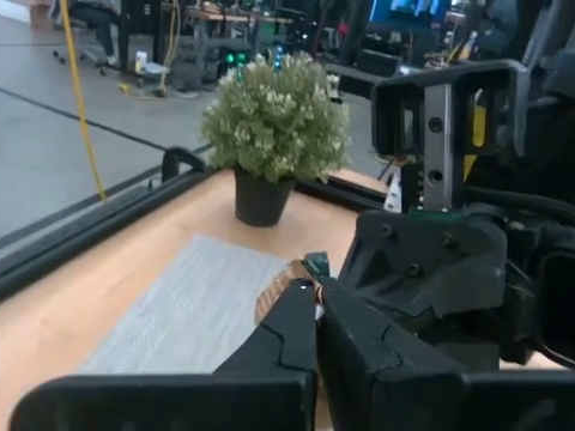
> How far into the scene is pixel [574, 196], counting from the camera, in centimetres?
Its depth is about 19.1 centimetres.
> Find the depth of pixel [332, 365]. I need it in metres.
Its depth is about 0.084 metres.
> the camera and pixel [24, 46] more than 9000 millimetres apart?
no
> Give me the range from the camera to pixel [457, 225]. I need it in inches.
5.8 inches or so.
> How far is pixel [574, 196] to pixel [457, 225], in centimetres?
Estimated: 8.8 centimetres.
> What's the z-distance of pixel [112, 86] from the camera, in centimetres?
Around 394.3 centimetres.
